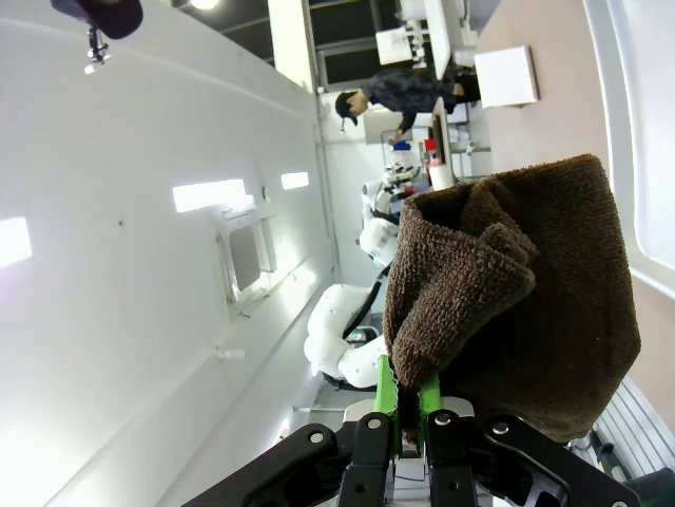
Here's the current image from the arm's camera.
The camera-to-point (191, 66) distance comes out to 2.8 m.
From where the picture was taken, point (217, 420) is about 2.7 m away.
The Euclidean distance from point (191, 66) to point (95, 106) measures 1.3 m.
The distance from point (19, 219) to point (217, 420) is 2.0 m.
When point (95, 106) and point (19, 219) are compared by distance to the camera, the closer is point (19, 219).
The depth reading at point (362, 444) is 0.1 m.
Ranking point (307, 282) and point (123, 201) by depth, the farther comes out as point (307, 282).
